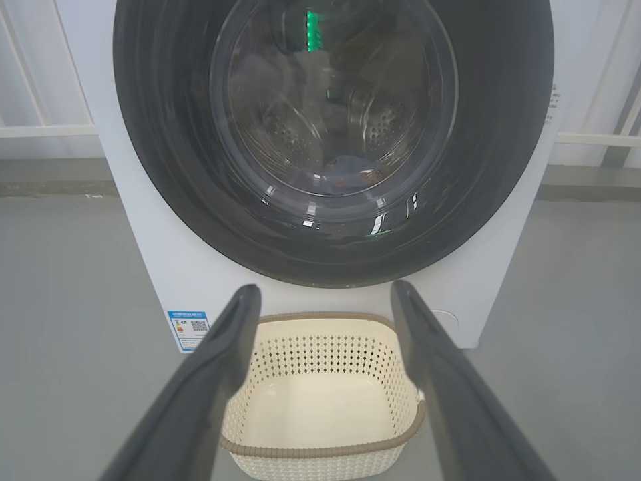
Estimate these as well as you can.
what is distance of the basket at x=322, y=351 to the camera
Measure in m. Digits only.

0.573

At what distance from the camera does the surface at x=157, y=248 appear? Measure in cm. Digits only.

48.5

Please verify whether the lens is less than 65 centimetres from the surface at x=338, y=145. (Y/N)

Y.

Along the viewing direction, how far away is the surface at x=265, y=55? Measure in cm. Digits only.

37.4

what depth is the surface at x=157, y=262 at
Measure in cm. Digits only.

49.9

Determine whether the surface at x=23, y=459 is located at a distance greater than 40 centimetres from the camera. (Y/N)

Y.

